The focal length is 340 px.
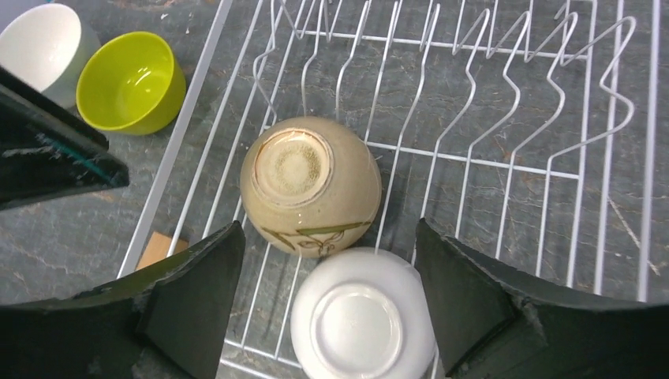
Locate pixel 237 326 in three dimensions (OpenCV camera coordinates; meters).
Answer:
(-0.087, 0.123, 0.307)

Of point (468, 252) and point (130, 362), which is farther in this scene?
point (468, 252)

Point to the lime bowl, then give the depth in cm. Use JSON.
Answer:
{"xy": [127, 81], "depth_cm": 38.7}

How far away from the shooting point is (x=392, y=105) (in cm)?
33.5

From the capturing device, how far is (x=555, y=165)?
11.46 inches

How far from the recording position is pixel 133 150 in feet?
1.254

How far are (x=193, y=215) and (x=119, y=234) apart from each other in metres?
0.087

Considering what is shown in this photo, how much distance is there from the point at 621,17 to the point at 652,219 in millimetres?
187

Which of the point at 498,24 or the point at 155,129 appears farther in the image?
the point at 155,129

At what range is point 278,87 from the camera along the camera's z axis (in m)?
0.366

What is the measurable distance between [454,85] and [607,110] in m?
0.130

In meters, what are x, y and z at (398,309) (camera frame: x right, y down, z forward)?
(0.042, 0.075, 0.215)

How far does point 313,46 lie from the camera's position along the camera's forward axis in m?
0.372

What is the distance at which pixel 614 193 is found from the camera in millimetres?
276

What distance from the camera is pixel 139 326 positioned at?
6.8 centimetres

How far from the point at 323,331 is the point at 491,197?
182 millimetres

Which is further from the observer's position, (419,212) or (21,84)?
(419,212)

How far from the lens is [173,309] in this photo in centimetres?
8.3
